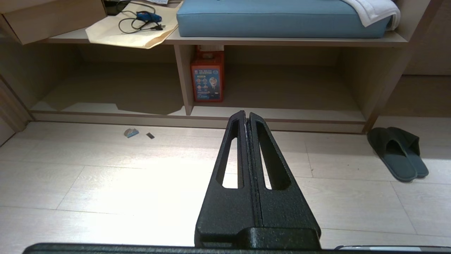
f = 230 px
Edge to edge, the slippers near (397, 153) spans 9.4 in.
